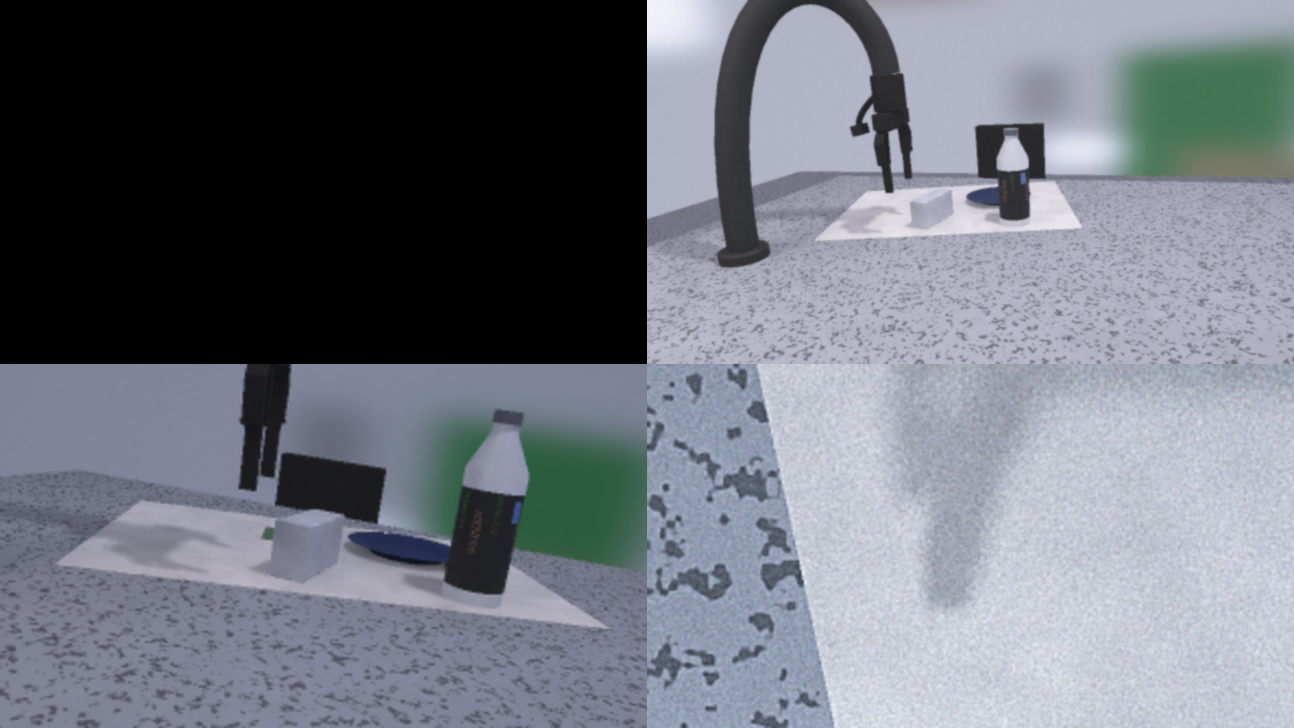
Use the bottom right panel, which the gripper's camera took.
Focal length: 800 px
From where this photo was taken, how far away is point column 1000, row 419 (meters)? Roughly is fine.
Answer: The depth is 0.20 meters.
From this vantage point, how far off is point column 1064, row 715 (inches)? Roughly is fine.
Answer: Its depth is about 8 inches.
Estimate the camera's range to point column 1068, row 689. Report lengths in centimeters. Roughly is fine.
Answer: The depth is 21 centimeters.
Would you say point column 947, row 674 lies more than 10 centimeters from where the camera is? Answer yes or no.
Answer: Yes.
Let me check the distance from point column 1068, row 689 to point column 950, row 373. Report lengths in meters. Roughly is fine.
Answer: It comes to 0.08 meters.
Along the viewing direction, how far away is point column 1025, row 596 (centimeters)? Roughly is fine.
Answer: Point column 1025, row 596 sits about 20 centimeters away.
